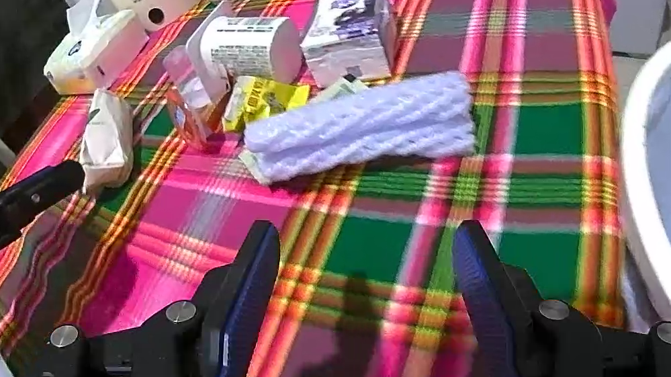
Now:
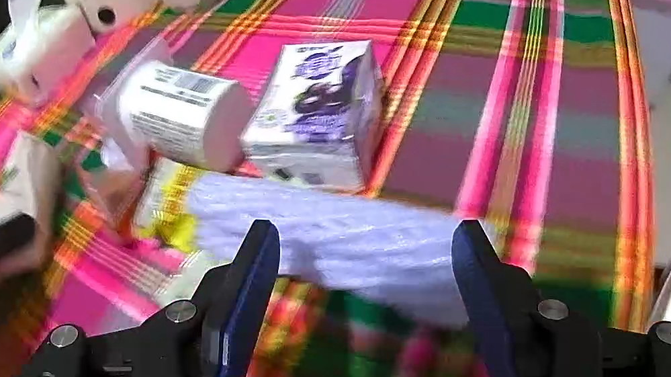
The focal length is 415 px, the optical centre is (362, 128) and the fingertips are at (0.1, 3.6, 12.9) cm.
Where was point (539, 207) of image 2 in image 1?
[518, 65]
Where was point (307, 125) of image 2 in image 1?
[345, 29]
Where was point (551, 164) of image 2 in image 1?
[524, 40]
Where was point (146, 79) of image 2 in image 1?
[220, 26]
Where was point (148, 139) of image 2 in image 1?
[225, 66]
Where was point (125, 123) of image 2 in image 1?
[205, 59]
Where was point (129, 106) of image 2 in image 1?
[209, 44]
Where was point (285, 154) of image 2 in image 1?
[332, 54]
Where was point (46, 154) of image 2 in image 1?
[127, 110]
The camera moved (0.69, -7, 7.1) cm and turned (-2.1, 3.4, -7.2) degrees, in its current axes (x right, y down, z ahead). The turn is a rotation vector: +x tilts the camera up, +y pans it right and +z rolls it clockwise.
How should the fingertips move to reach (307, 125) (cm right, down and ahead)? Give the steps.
Match in image 1: (345, 29)
Lens distortion: small
Corrected for the turn = (345, 29) rotated by (2.1, -3.4, 7.2) degrees = (334, 10)
Disparity in y = 10 - 125 = -115 px
Pixels from centre = 10 - 128 = -118 px
Depth = (focal length * move down - pixels from centre * move ahead) / disparity = (415 * (-7) - (-118) * 7.1) / (-115) = (-2905 - (-837.8)) / (-115) = -2067.2 / (-115) = 18.0 cm
Right of the camera = (x - centre x) * depth / focal length = (307 - 362) * 18.0 / 415 = -2.4 cm
Down from the camera = (y - centre y) * depth / focal length = (125 - 128) * 18.0 / 415 = -0.1 cm
From the fingertips = (right, down, depth) - fingertips = (-2.4, -0.1, 18.0) - (0.1, 3.6, 12.9) = (-2.5, -3.7, 5.1) cm
If I closed now, would that point be between the fingertips? no
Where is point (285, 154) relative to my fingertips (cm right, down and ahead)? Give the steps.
Match in image 1: (332, 54)
Lens distortion: small
Corrected for the turn = (332, 54) rotated by (2.1, -3.4, 7.2) degrees = (317, 33)
Disparity in y = 33 - 154 = -121 px
Pixels from centre = 33 - 128 = -95 px
Depth = (focal length * move down - pixels from centre * move ahead) / disparity = (415 * (-7) - (-95) * 7.1) / (-121) = (-2905 - (-674.5)) / (-121) = -2230.5 / (-121) = 18.4 cm
Right of the camera = (x - centre x) * depth / focal length = (285 - 362) * 18.4 / 415 = -3.4 cm
Down from the camera = (y - centre y) * depth / focal length = (154 - 128) * 18.4 / 415 = 1.2 cm
From the fingertips = (right, down, depth) - fingertips = (-3.4, 1.2, 18.4) - (0.1, 3.6, 12.9) = (-3.5, -2.4, 5.5) cm
If I closed now, would that point be between the fingertips? no
